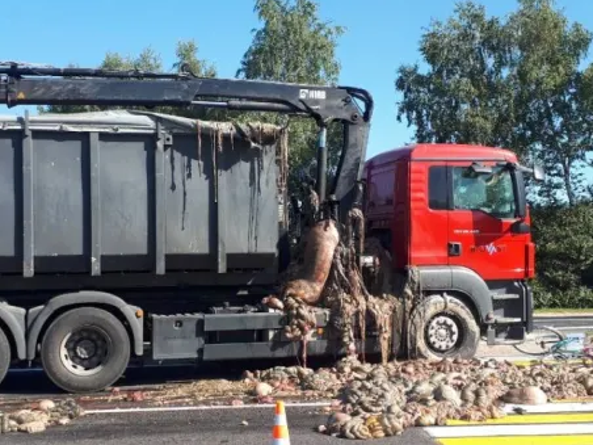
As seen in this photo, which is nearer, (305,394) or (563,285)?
(305,394)

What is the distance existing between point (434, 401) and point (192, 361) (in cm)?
359

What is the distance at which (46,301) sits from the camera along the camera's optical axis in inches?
384

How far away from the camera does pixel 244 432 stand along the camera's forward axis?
740 cm

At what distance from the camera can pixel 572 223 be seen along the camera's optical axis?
30.6 meters

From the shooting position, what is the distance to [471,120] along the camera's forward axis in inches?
1223

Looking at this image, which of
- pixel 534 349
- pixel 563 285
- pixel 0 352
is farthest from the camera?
pixel 563 285

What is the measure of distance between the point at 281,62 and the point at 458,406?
2353 centimetres

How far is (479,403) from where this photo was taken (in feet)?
26.4

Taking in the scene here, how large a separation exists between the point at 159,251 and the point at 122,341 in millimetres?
1189

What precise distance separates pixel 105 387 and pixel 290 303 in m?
2.52

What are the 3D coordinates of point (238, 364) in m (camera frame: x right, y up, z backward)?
(-0.85, -2.05, -11.36)

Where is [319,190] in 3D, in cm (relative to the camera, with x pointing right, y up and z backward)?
(32, 44, -1117)

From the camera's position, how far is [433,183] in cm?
1093

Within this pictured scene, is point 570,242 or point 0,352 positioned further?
point 570,242

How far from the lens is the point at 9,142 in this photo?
30.9ft

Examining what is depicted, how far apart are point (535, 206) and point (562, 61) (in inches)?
236

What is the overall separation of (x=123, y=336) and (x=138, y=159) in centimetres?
218

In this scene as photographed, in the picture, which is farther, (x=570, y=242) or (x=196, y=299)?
(x=570, y=242)

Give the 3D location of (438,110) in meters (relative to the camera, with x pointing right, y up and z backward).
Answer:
(5.73, 4.48, -32.19)

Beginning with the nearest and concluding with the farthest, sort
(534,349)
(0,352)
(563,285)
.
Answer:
(0,352)
(534,349)
(563,285)

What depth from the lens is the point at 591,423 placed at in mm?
7591

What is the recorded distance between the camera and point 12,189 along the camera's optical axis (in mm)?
9391
